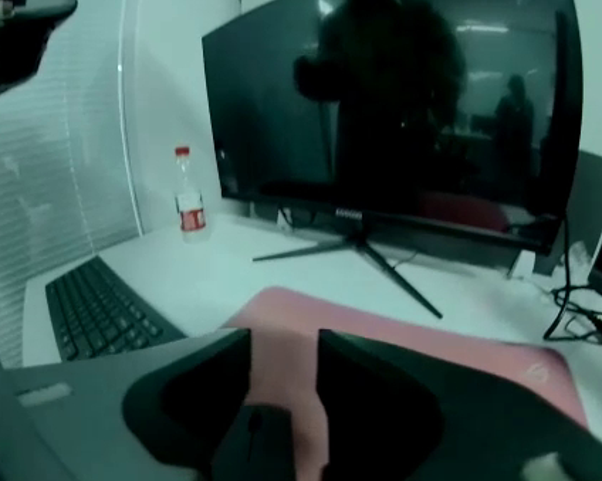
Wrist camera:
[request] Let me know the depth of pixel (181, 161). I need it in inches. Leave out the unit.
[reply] 16.0
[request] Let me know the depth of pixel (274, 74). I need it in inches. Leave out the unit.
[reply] 11.2
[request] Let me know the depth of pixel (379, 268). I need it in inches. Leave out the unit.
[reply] 14.5
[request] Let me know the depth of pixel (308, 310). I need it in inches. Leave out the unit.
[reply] 10.9
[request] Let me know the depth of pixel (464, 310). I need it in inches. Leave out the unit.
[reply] 10.2
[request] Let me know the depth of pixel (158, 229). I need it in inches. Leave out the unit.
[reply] 22.6
